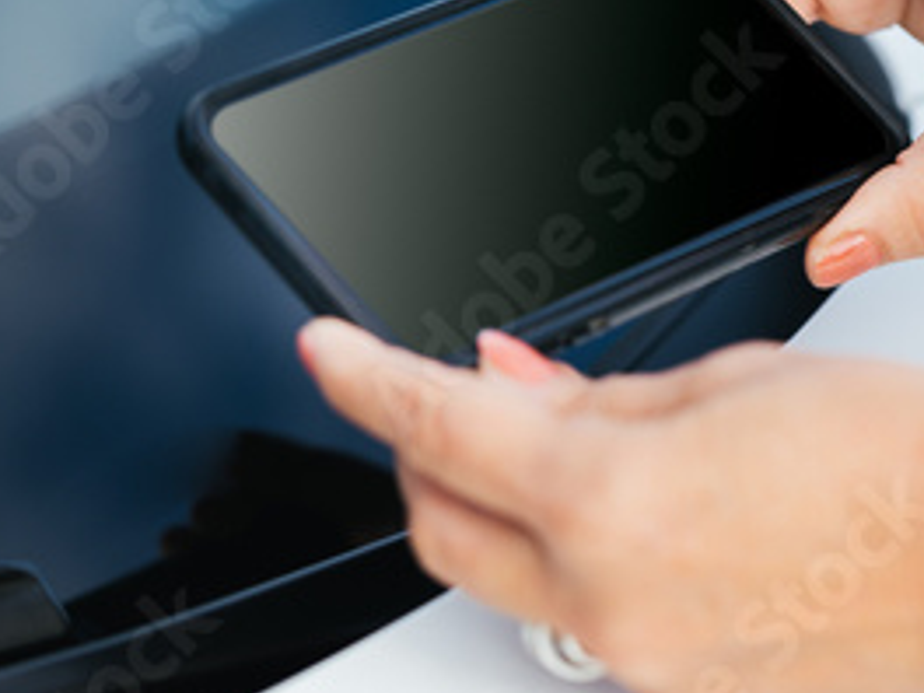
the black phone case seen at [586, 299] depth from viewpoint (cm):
57
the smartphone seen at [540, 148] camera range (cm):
59
